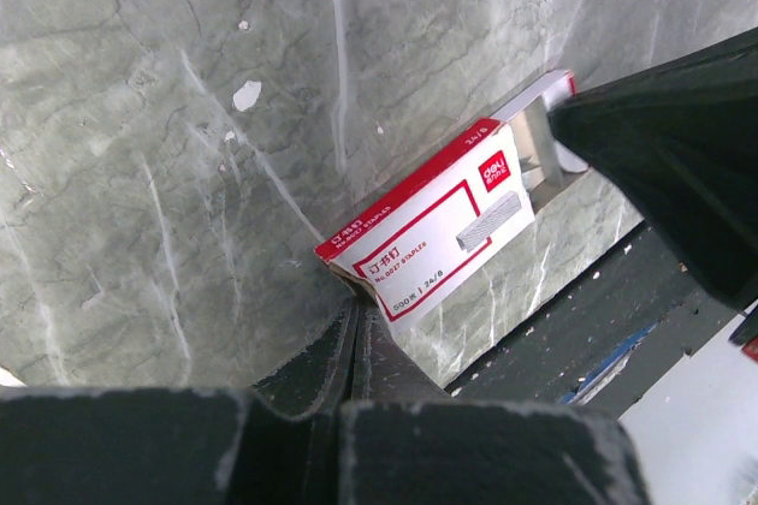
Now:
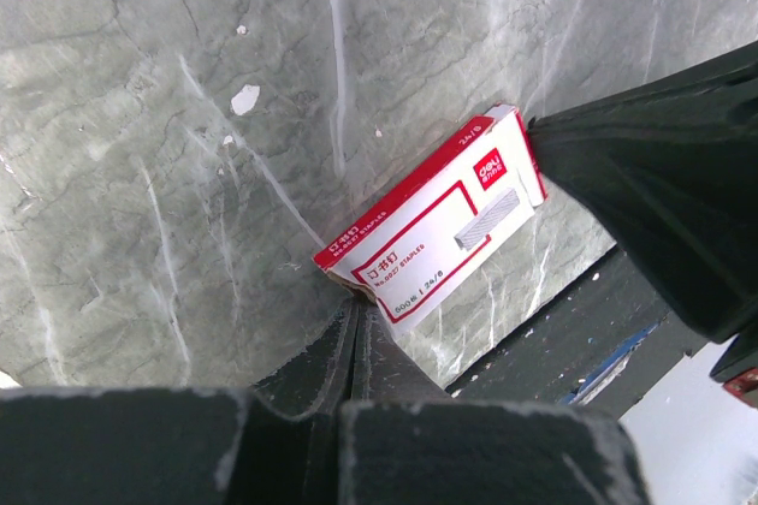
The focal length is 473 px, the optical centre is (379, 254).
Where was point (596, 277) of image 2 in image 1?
[596, 275]
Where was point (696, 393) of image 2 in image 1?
[695, 393]
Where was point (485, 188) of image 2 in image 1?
[489, 189]
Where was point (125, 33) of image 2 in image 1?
[127, 27]
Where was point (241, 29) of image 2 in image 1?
[243, 25]
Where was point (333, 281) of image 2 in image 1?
[334, 278]
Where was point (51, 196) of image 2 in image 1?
[51, 191]
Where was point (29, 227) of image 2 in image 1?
[30, 223]
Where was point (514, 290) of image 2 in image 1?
[515, 288]
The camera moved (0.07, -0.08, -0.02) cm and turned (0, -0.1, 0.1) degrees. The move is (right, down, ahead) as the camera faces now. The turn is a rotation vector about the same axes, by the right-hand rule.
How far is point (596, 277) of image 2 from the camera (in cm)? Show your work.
Same point in image 1: (596, 275)
Lens distortion: small
Corrected for the turn = (596, 275) rotated by (0, 0.1, -0.1) degrees = (597, 275)
Disparity in y = 275 - 277 = -2 px, too small to triangulate
Depth by eye ≈ 21.1 cm
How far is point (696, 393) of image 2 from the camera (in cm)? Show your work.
Same point in image 1: (695, 393)
Lens distortion: small
Corrected for the turn = (695, 393) rotated by (0, 0.1, -0.1) degrees = (696, 393)
Disparity in x = 696 - 696 = 0 px, too small to triangulate
Depth by eye ≈ 31.8 cm
